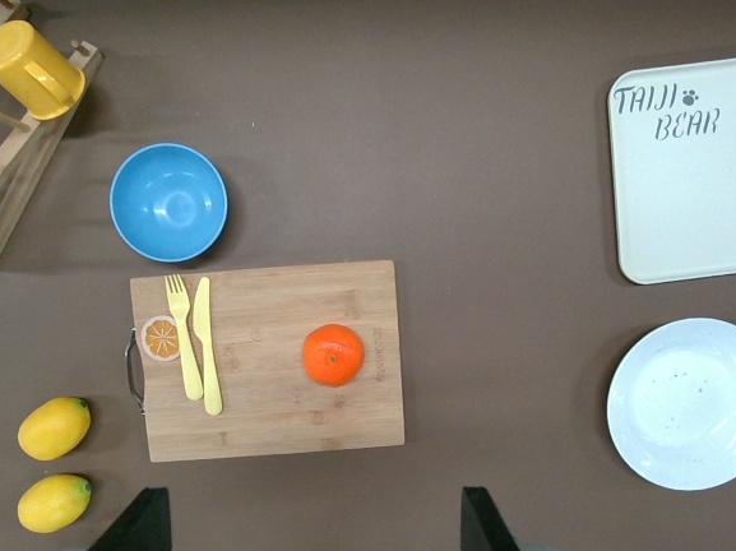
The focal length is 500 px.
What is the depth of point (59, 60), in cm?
52.5
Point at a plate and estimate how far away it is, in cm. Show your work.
Pixel: (680, 396)
Edges: (679, 320), (679, 489)
Apparent span = 489 - 320 = 169 px
Real span ≈ 22.2 cm
Distance from the camera = focal length * real span / apparent span = 500 * 22.2 / 169 = 65.7 cm
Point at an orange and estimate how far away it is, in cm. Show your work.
Pixel: (334, 347)
Edges: (302, 355), (364, 355)
Apparent span = 364 - 302 = 62 px
Real span ≈ 7.1 cm
Distance from the camera = focal length * real span / apparent span = 500 * 7.1 / 62 = 57.3 cm
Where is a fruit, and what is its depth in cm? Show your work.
Pixel: (56, 426)
Edges: (41, 405), (70, 449)
Apparent span = sqrt((70 - 41)^2 + (449 - 405)^2) = 53 px
Real span ≈ 6.3 cm
Distance from the camera = focal length * real span / apparent span = 500 * 6.3 / 53 = 59.4 cm
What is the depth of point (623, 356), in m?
0.644
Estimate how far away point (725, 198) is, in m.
0.626
